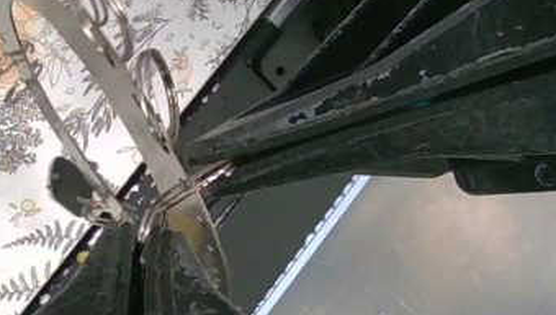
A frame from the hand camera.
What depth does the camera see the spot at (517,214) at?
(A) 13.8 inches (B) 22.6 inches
B
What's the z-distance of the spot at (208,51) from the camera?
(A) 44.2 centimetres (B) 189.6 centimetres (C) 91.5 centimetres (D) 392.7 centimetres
A
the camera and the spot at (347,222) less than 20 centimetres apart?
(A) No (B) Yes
A
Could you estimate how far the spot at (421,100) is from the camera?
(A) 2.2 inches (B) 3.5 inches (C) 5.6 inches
C
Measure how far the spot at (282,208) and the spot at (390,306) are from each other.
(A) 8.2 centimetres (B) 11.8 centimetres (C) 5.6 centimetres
B
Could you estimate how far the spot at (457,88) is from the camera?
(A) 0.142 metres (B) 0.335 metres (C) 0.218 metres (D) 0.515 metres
A
